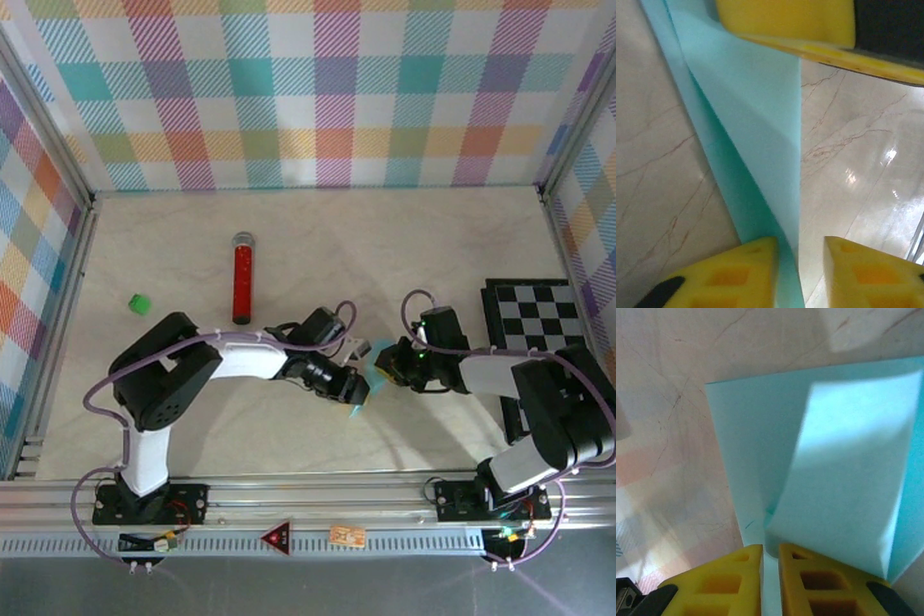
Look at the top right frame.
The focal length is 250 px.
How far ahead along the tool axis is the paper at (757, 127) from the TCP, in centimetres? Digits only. 0.9
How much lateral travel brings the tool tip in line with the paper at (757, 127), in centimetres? left by 1.4
